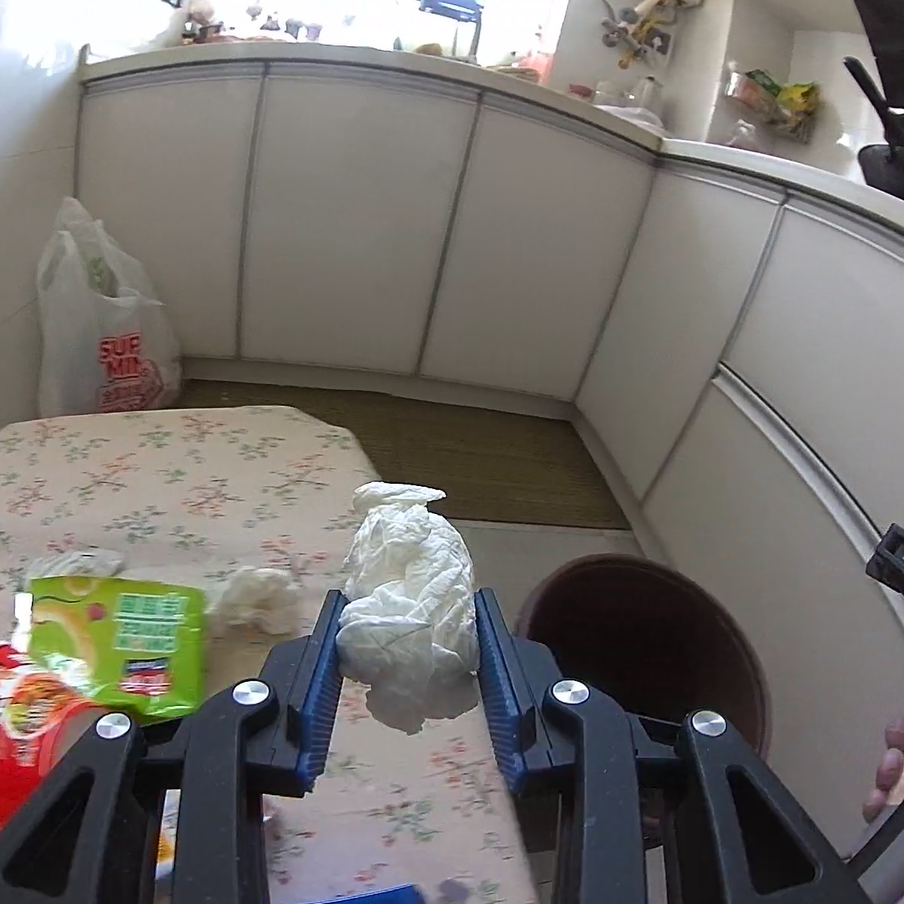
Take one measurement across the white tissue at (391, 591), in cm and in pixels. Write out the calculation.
Actual size: about 3.1 cm
Edges: (345, 586), (472, 600)
Size in the image = sqrt((472 - 345)^2 + (600 - 586)^2) = 128 px
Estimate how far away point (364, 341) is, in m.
0.965
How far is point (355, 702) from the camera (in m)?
0.287
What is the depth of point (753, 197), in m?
0.473
